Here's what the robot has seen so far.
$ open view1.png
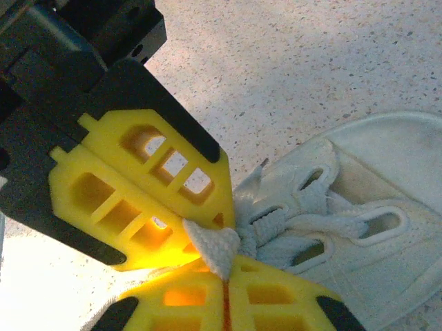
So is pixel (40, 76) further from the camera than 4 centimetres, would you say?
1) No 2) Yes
2
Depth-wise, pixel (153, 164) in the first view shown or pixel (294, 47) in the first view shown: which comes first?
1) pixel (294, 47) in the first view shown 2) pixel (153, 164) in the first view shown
2
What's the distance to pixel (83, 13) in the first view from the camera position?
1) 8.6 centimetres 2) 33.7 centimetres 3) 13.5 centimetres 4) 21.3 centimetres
1
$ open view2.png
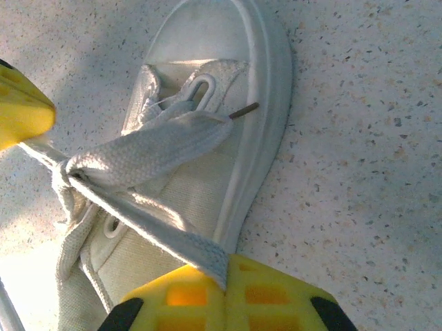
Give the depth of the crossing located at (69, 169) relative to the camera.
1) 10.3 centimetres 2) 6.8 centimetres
1
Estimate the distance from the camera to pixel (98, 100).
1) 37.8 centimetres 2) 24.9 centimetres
2
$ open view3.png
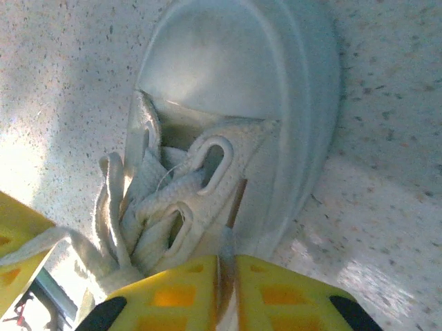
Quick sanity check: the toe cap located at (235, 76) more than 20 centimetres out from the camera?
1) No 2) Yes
1
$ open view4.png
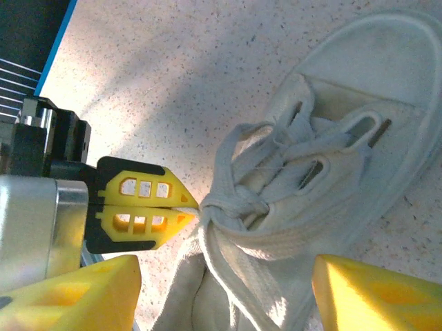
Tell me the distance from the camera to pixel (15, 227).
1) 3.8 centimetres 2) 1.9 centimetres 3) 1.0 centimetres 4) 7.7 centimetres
4
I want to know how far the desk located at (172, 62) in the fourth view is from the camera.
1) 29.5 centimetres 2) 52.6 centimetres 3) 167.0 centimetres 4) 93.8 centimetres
1
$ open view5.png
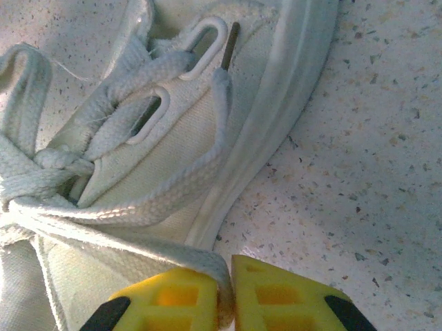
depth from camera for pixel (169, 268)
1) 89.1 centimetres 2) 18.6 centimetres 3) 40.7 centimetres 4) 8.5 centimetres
4
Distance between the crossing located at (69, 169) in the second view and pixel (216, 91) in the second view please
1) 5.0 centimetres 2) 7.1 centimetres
2
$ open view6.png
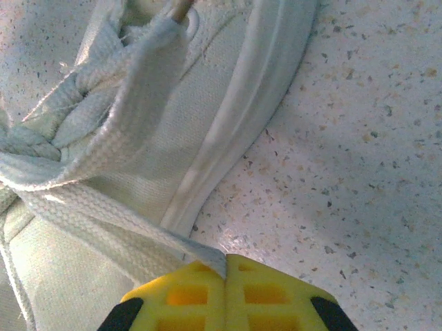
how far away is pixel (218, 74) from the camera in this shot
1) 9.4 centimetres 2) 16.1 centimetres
1
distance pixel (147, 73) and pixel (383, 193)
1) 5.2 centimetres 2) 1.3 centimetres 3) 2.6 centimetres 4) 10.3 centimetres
4
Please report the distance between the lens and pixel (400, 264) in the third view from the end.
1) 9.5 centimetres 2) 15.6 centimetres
2
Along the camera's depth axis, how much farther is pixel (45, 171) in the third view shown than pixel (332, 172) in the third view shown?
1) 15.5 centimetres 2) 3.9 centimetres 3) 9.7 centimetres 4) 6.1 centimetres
1
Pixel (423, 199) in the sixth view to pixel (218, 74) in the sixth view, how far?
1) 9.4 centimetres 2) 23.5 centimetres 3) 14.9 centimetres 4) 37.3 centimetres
1
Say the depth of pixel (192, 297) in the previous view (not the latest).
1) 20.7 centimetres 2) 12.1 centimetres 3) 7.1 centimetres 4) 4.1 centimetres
3
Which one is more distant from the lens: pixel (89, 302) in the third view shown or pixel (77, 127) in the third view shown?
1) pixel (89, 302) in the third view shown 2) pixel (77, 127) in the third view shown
2
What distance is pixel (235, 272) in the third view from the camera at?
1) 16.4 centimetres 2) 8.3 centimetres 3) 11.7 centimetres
2
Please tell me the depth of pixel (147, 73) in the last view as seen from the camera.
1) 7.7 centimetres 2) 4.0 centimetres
1
